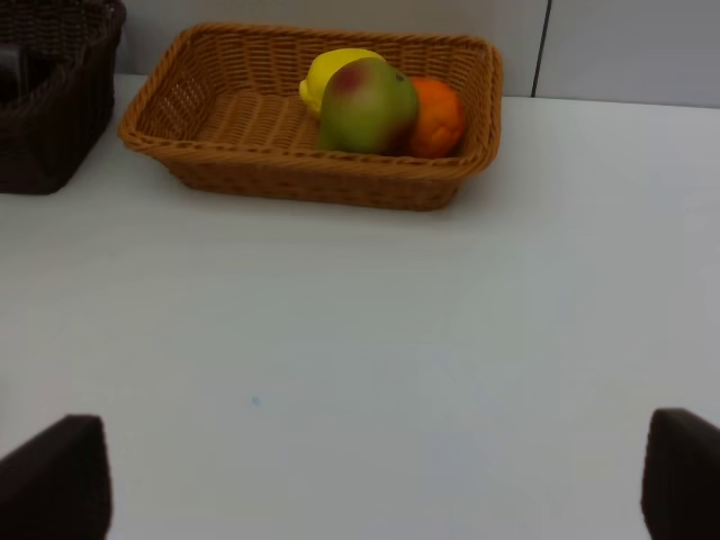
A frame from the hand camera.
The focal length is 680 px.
Q: What's your best estimate of how long the tan basket at (226, 169) is (metres)? Number only.
A: 0.302
Q: Could you estimate how far the tan basket at (226, 169) is from the camera (metres)? Number only.
A: 0.553
Q: Distance of the tan basket at (226, 169) relative to the dark basket at (56, 114) (metres)? Number only.
A: 0.144
